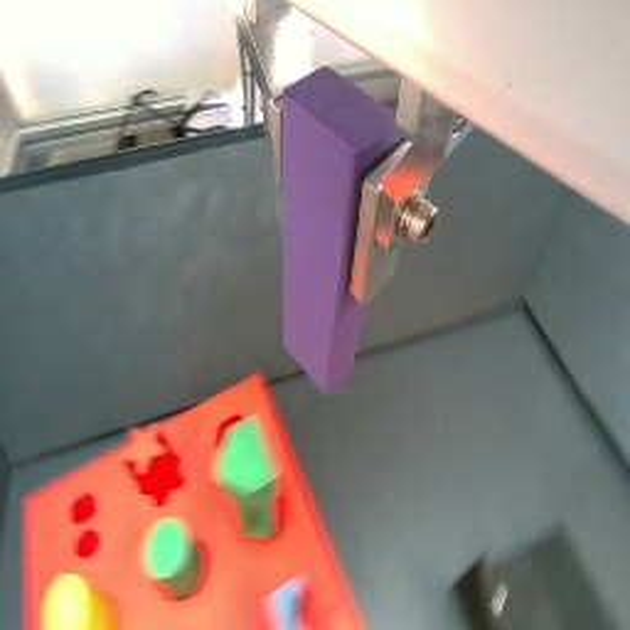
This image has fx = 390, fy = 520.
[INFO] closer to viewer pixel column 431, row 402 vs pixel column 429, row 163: Pixel column 429, row 163.
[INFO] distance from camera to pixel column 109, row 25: 73.9 cm.
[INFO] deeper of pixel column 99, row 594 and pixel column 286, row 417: Pixel column 286, row 417.
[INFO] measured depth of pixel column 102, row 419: 42.1 cm.
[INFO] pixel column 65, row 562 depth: 32.0 cm.
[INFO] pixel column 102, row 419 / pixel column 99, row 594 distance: 16.8 cm.
